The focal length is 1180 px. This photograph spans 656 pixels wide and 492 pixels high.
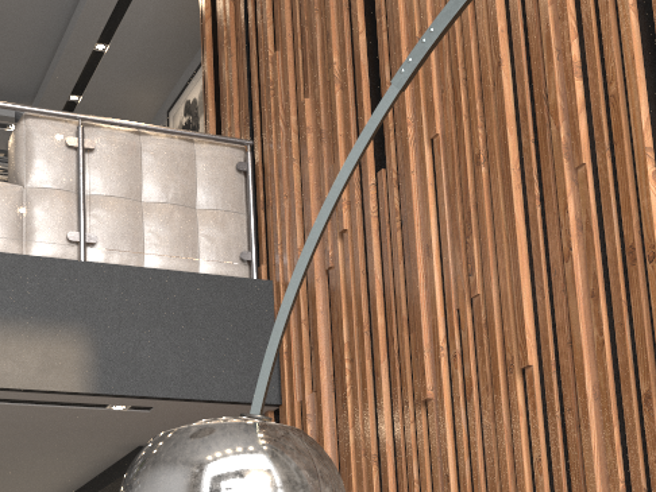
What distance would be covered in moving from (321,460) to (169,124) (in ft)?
24.9

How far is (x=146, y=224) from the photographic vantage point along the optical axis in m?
5.52

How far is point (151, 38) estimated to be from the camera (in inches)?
330

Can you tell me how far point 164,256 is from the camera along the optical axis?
18.1 feet

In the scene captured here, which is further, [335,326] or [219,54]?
[219,54]

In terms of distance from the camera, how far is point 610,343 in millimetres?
3404

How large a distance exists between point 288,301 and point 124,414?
13.0 feet

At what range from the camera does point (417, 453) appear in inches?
168

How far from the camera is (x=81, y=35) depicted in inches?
326

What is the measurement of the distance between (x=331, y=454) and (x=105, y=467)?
6.92 ft

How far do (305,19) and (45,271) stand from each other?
5.41 ft

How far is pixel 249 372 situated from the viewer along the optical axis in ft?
17.7

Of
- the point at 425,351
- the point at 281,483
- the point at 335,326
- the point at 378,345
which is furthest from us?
the point at 335,326

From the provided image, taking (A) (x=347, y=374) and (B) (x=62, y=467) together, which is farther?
(B) (x=62, y=467)

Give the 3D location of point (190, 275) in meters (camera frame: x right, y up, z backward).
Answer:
(-0.63, -0.14, -5.44)

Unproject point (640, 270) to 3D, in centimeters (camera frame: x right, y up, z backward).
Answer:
(85, -7, -332)

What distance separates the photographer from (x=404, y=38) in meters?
4.70

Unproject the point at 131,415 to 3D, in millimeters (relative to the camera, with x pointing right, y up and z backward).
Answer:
(-916, -783, -5438)

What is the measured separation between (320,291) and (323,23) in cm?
119

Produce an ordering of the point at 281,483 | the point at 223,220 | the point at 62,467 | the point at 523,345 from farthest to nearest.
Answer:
the point at 62,467 → the point at 223,220 → the point at 523,345 → the point at 281,483

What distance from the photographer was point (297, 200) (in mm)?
5464

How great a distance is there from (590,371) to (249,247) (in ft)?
8.59

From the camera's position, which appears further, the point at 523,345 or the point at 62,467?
the point at 62,467
